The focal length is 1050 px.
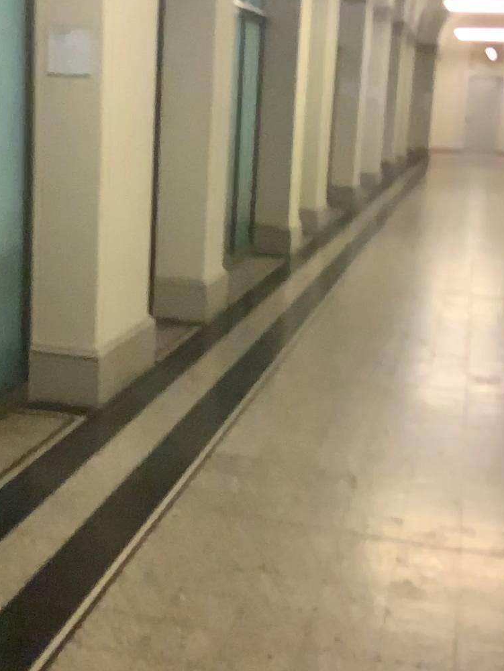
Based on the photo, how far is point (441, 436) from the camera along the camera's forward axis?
190 inches

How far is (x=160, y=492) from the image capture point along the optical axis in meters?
3.99

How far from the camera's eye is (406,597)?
3274 millimetres

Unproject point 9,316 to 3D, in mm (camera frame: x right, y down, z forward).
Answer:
(-1091, -86, 4673)

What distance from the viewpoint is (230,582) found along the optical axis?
10.8 feet

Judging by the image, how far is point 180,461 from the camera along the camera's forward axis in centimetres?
431

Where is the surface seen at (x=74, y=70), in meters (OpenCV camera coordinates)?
(-0.80, -1.21, 4.68)

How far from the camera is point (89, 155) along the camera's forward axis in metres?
4.76

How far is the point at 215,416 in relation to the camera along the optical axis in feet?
16.0

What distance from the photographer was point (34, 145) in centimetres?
469

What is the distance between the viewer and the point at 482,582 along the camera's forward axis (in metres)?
3.42
